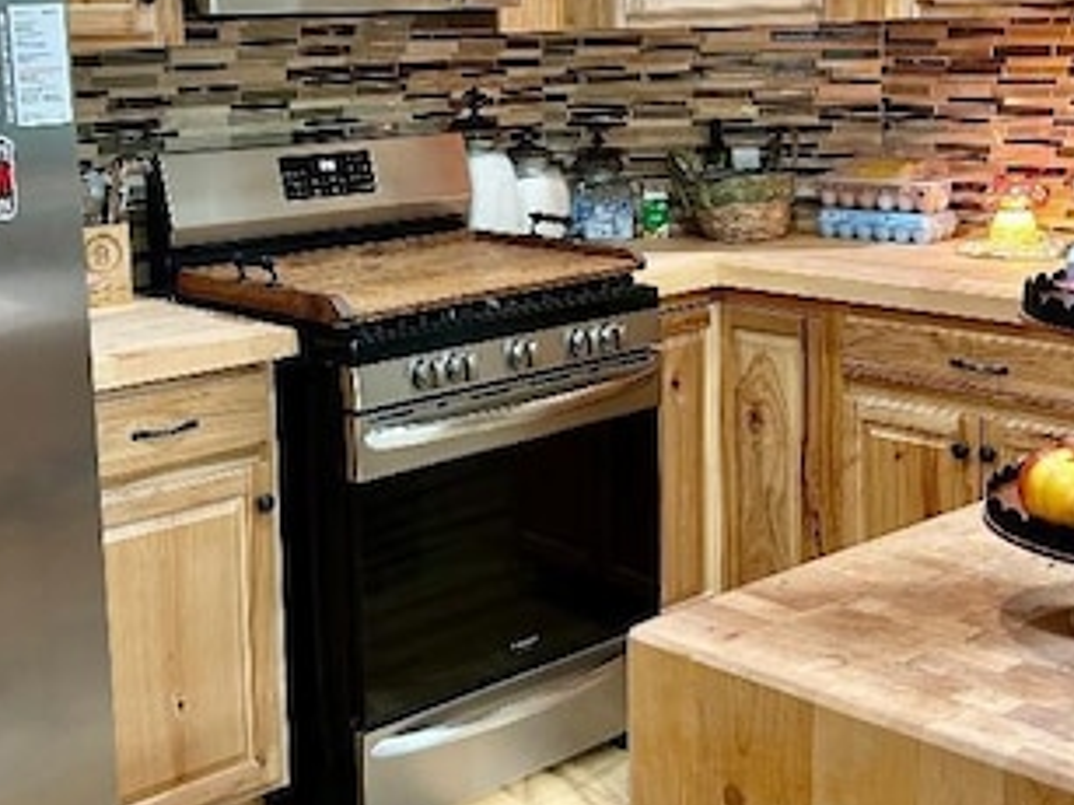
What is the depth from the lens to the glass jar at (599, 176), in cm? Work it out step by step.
Opposite edges: (601, 126), (604, 242)
Physical span across the view ≈ 26.0 cm
Span in the image = sqrt((604 - 601)^2 + (242 - 126)^2) = 116 px
Focal length ≈ 1720 px
Depth = focal length * physical span / span in the image = 1720 * 26.0 / 116 = 385.5 cm
